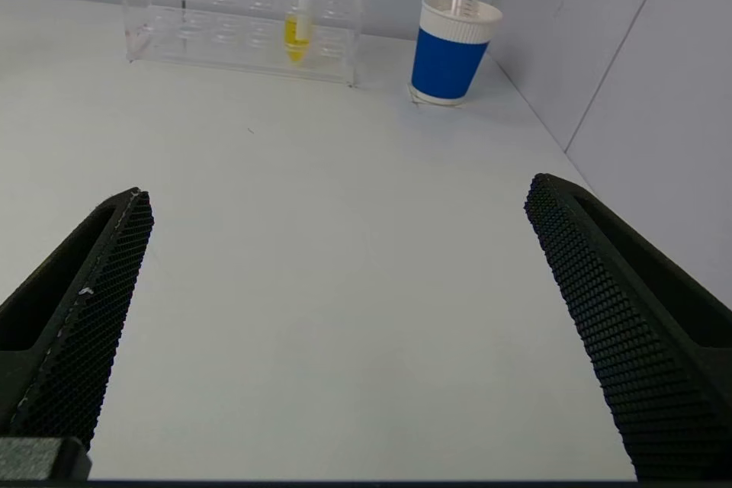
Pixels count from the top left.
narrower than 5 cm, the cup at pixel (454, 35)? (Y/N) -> N
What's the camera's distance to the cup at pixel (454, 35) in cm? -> Close to 46.1 cm.
